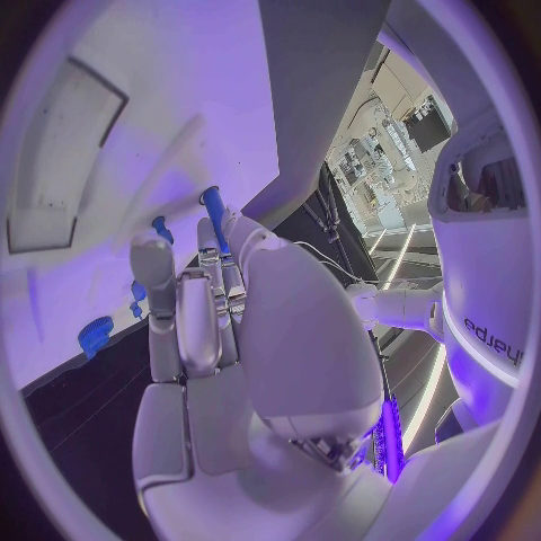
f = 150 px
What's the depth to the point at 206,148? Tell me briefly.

The point at 206,148 has a depth from the camera of 8.8 cm.

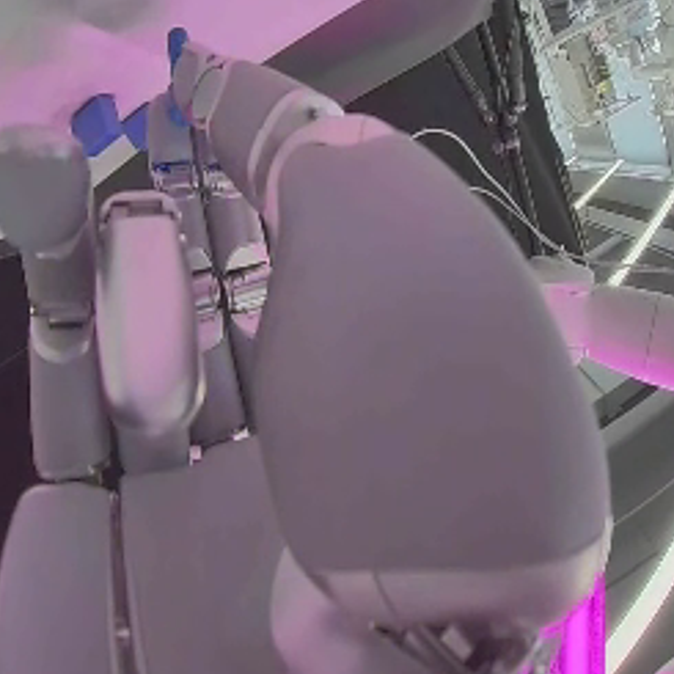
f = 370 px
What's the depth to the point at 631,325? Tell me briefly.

The point at 631,325 has a depth from the camera of 38.7 cm.

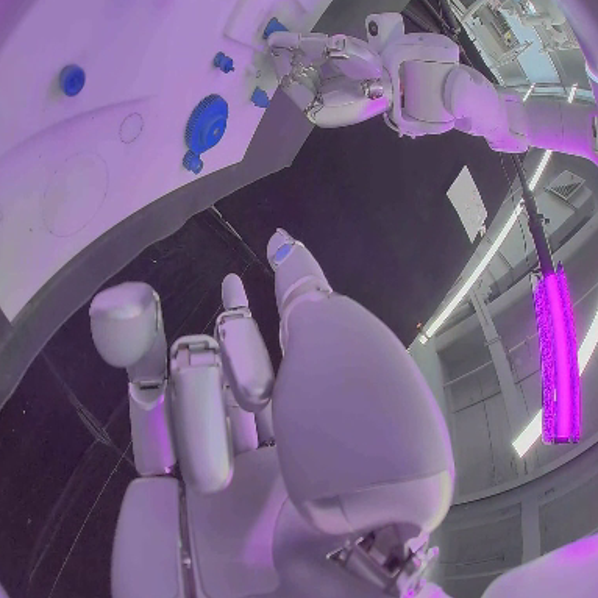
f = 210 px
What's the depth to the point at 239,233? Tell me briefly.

The point at 239,233 has a depth from the camera of 103.2 cm.

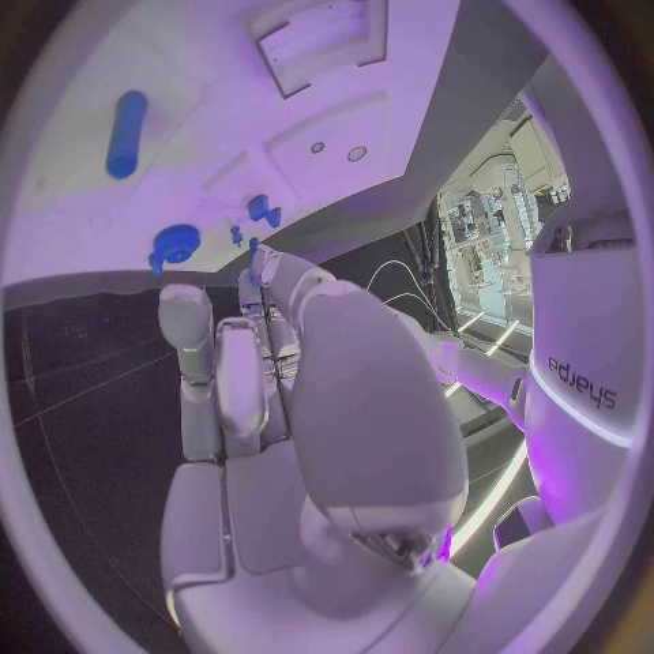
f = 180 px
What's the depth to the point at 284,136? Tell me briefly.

The point at 284,136 has a depth from the camera of 12.1 cm.

